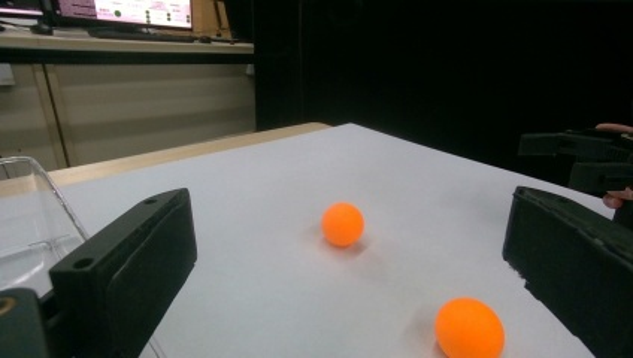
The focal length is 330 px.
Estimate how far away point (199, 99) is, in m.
1.65
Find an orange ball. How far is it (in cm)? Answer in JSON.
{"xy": [469, 327], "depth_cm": 19.0}
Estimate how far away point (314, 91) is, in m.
1.50
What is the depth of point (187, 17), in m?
1.74
